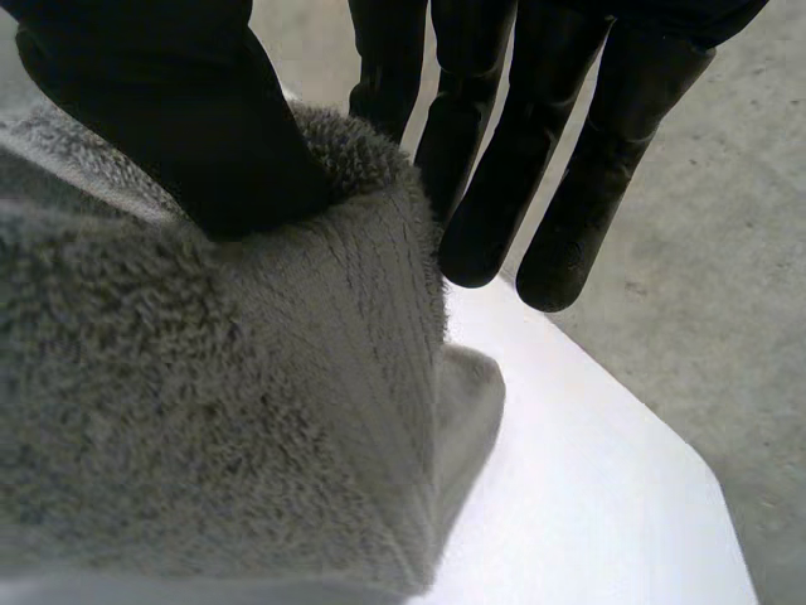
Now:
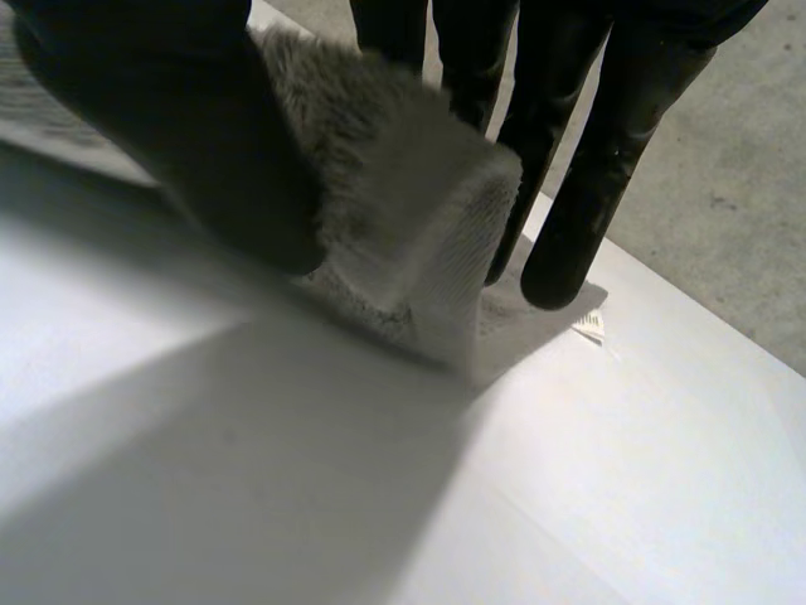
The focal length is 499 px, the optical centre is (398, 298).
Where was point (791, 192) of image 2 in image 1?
[691, 285]
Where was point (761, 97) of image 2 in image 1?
[670, 201]
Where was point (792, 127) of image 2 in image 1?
[694, 231]
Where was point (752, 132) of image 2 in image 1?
[662, 230]
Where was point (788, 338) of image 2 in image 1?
[683, 413]
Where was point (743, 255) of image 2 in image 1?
[650, 335]
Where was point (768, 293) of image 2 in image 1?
[669, 371]
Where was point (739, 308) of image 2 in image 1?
[644, 382]
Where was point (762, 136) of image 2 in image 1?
[670, 234]
